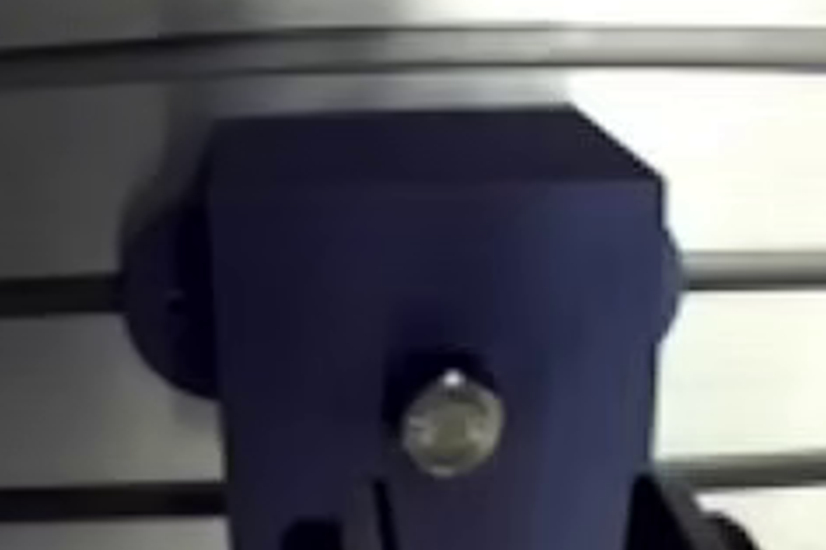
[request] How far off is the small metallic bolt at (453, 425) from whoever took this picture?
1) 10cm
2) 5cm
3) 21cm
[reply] 3)
